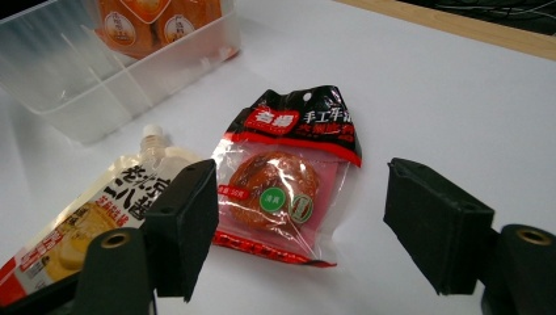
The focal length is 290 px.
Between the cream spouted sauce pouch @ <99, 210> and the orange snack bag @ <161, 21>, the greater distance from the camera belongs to the orange snack bag.
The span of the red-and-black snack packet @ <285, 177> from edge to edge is 11.2 centimeters.
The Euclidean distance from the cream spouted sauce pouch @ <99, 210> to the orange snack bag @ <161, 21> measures 21.5 centimeters.
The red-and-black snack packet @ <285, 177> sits 19.0 centimeters from the camera.
